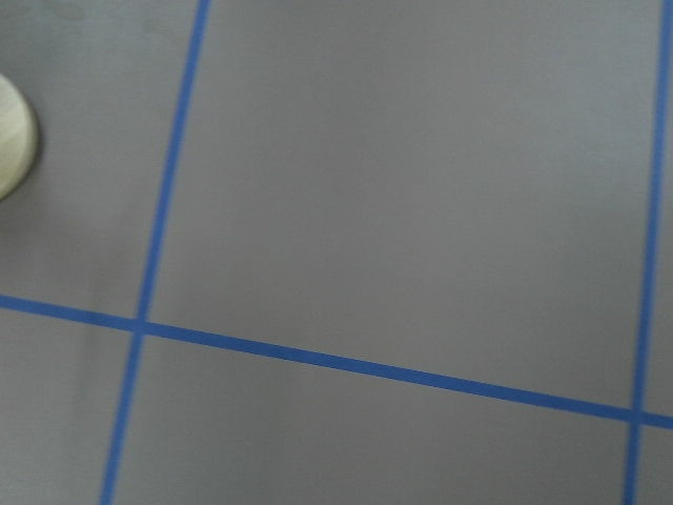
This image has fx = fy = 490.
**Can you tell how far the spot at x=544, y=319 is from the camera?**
0.397 m.

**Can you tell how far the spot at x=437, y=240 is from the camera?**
0.404 m.

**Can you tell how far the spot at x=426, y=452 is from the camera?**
0.385 m.

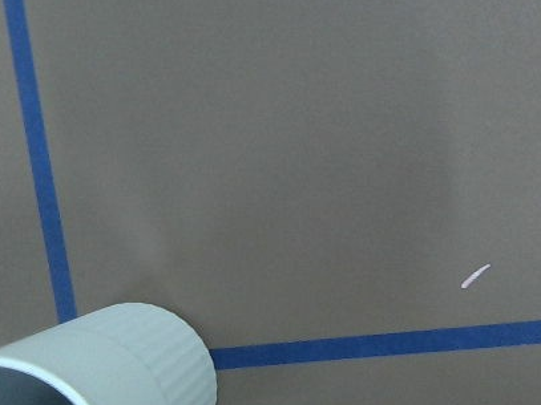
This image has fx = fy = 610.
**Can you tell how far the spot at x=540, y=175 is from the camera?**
0.243 m.

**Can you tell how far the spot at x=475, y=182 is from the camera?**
0.250 m.

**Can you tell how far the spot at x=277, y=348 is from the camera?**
0.275 m.

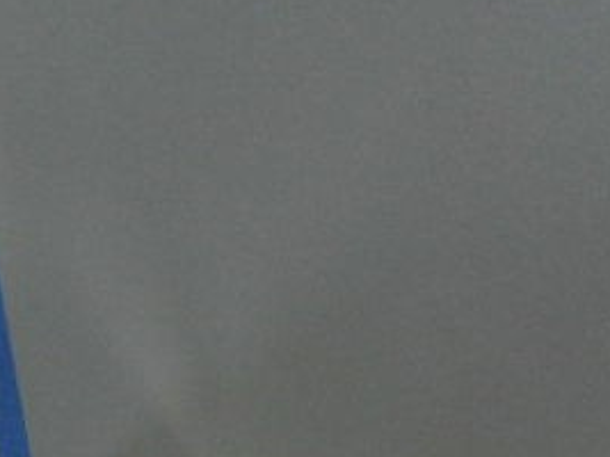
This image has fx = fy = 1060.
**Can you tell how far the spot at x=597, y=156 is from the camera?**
0.254 m.

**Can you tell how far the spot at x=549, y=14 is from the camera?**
0.258 m.

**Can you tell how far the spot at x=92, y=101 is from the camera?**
0.295 m.

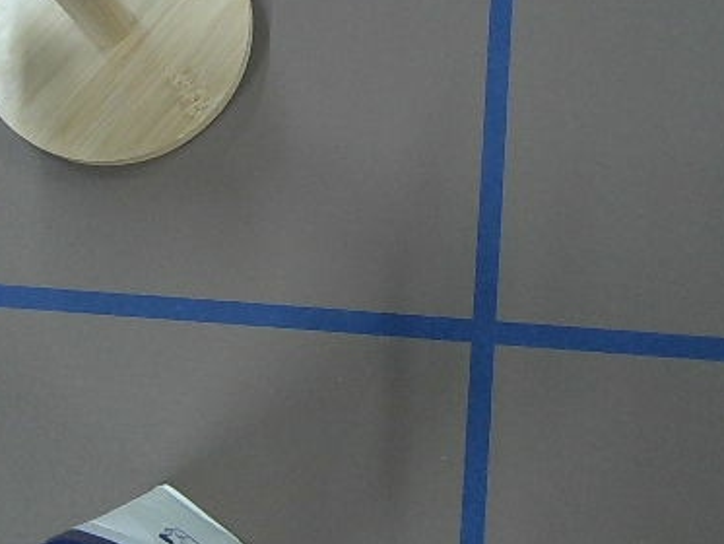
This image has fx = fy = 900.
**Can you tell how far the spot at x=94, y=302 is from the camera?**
0.404 m.

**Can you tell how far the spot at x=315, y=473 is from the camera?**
0.391 m.

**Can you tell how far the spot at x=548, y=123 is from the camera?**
0.403 m.

